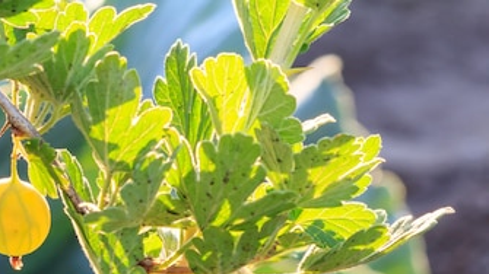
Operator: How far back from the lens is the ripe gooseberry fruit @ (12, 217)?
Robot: I'd estimate 37.6 centimetres.
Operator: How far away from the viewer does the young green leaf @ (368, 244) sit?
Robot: I'd estimate 35.5 centimetres.
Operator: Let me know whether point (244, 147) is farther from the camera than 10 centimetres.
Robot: yes
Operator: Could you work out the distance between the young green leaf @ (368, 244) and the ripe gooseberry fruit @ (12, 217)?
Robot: I'd say 7.0 centimetres.
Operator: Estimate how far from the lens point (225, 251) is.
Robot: Estimated at 35.1 centimetres.
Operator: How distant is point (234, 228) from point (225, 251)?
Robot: That's roughly 0.5 centimetres.
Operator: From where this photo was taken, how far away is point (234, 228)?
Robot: It's 35.0 centimetres away.
